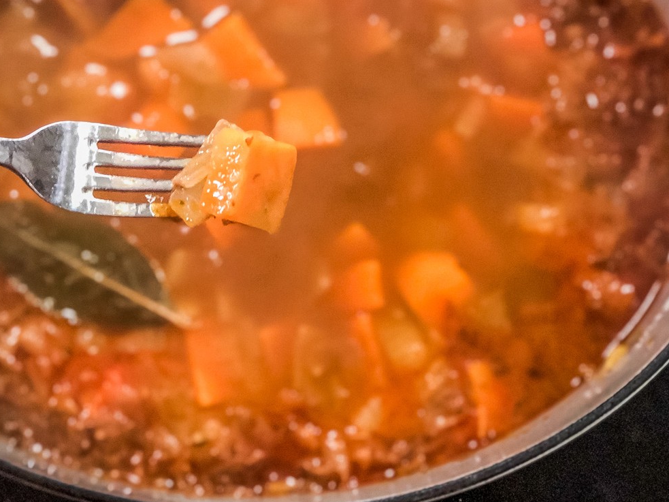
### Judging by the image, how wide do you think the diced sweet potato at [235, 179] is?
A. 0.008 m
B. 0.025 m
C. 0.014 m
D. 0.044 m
B.

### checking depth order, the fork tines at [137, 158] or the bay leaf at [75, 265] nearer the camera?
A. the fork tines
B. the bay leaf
A.

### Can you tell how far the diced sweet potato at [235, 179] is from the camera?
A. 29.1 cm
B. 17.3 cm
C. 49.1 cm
A.

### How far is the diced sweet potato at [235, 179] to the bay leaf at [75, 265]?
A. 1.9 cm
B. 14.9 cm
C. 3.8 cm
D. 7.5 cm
D.

